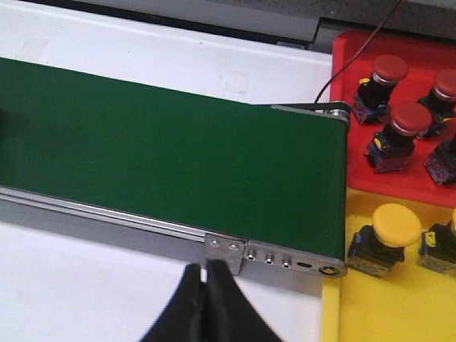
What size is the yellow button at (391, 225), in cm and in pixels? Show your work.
Actual span ≈ 3.6 cm
Opposite edges: (373, 225), (420, 225)
Apparent span = 420 - 373 = 47 px
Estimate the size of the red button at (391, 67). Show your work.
Actual span ≈ 3.5 cm
Opposite edges: (374, 63), (407, 72)
Apparent span = √((407 - 374)² + (72 - 63)²) = 34 px
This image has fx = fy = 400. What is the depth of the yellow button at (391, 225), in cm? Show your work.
Depth = focal length · actual span / apparent span = 400 · 3.6 / 47 = 30.6 cm
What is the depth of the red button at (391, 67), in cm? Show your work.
Depth = focal length · actual span / apparent span = 400 · 3.5 / 34 = 41.2 cm
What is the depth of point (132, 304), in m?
0.354
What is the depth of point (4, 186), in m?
0.335
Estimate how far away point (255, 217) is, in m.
0.327
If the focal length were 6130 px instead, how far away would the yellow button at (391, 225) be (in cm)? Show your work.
Depth = focal length · actual span / apparent span = 6130 · 3.6 / 47 = 469.5 cm
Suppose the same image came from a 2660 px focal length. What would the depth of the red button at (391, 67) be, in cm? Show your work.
Depth = focal length · actual span / apparent span = 2660 · 3.5 / 34 = 273.8 cm
